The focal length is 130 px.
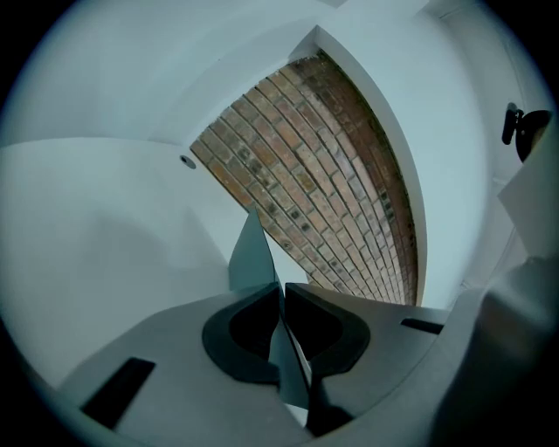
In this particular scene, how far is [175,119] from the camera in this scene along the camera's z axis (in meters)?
0.276

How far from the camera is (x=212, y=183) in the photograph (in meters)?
0.443

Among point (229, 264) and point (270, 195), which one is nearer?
point (229, 264)

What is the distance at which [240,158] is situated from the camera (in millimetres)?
471

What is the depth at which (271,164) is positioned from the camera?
0.487 m

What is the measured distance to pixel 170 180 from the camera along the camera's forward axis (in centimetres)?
25.8

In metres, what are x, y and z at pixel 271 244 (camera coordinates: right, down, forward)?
(-0.037, 0.096, 0.549)

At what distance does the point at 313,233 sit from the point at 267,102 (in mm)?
583

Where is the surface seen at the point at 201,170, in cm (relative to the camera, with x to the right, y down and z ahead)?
(-28.9, -18.6, 42.7)

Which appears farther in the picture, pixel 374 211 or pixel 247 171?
pixel 374 211

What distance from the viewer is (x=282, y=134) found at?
44.8 centimetres

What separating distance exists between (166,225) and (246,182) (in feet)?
1.188

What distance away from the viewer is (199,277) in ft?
0.613

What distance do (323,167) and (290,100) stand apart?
29.5 cm

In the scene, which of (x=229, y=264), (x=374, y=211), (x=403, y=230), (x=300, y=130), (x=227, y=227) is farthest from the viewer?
(x=403, y=230)

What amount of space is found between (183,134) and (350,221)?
78.8 centimetres

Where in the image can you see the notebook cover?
[249, 257]

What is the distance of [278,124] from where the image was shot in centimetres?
43.4
